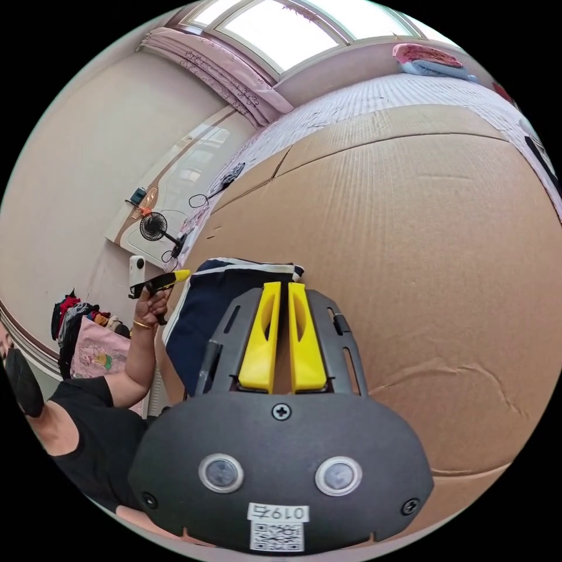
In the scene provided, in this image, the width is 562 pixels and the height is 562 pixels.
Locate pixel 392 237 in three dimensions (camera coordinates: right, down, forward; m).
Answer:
(0.149, -0.063, 0.187)

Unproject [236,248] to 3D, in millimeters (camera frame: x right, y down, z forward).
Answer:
(-131, -107, 466)

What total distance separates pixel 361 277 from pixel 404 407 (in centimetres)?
16.0

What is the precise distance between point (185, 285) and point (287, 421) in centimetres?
54.4

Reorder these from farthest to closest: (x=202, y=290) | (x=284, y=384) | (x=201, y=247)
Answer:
(x=201, y=247) → (x=202, y=290) → (x=284, y=384)

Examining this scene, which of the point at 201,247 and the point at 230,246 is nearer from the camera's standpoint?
the point at 230,246

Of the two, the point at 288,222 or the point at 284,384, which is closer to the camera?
the point at 284,384

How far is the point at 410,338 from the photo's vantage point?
13.4 cm

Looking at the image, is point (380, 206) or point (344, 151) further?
point (344, 151)

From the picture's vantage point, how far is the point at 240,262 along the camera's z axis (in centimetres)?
32.4

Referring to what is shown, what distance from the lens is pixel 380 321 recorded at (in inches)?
6.37

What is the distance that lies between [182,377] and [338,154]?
71.2 centimetres

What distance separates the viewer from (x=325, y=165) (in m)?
0.357

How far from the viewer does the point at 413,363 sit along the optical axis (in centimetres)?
12.1

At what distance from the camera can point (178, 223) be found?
1.385m

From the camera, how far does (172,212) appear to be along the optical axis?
1.337 metres

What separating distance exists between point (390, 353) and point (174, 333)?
1.747 feet

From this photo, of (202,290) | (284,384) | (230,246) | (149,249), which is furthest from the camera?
(149,249)

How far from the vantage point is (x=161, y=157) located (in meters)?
1.175

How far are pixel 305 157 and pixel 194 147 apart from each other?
6.152ft

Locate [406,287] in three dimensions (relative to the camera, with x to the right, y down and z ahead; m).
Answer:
(0.142, 0.003, 0.155)

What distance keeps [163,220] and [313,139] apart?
46.16 inches

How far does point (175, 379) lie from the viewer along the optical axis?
1.427 feet
